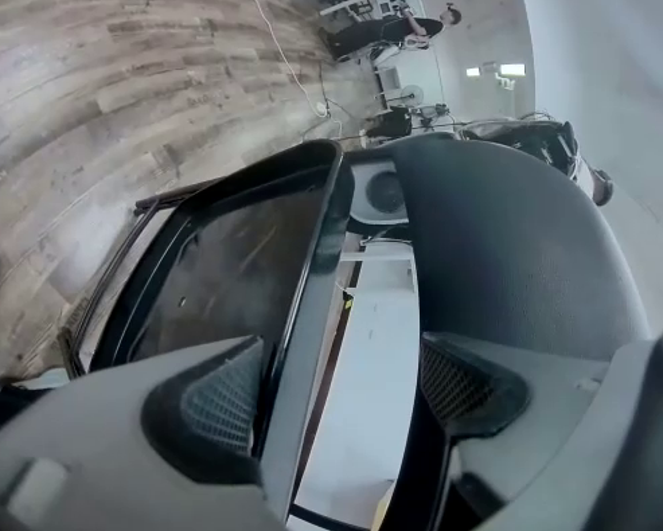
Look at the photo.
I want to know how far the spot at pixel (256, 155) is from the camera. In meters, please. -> about 1.008 m
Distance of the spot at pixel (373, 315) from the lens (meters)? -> about 1.901 m
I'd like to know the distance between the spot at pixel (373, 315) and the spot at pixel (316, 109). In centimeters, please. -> about 206.8 cm
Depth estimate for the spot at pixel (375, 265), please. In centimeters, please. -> about 227.6 cm
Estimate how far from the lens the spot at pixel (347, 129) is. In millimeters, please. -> about 2380 mm
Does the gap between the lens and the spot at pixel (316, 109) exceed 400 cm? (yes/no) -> no
